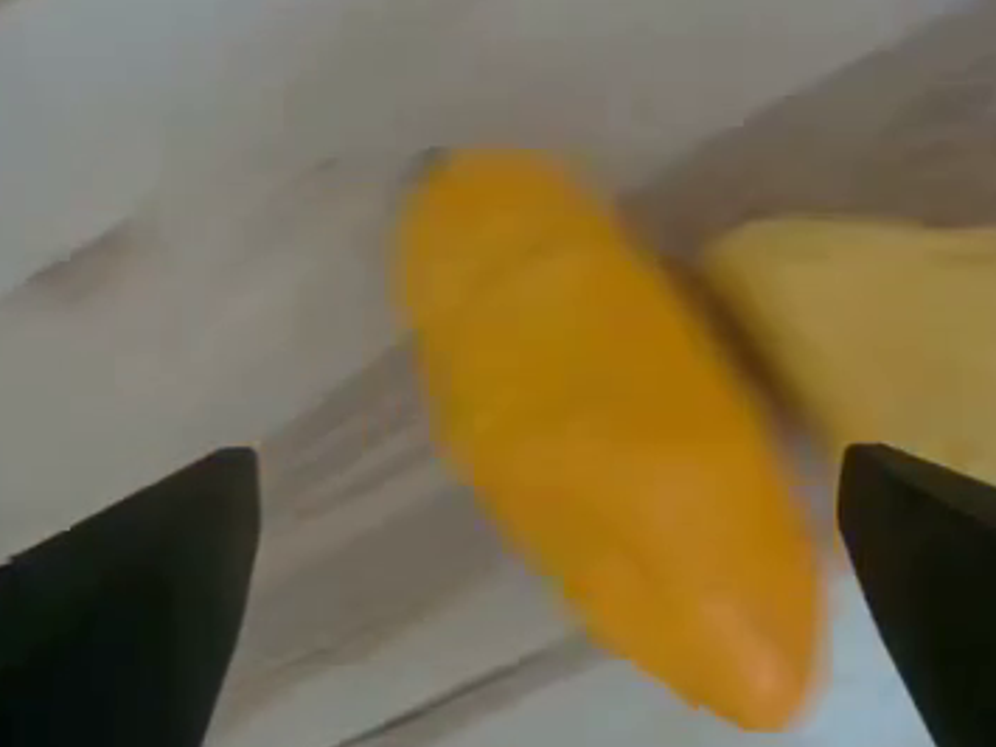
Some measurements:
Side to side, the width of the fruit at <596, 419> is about 4.7 cm.
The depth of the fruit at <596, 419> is 14.1 cm.
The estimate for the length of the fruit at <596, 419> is 11.3 cm.
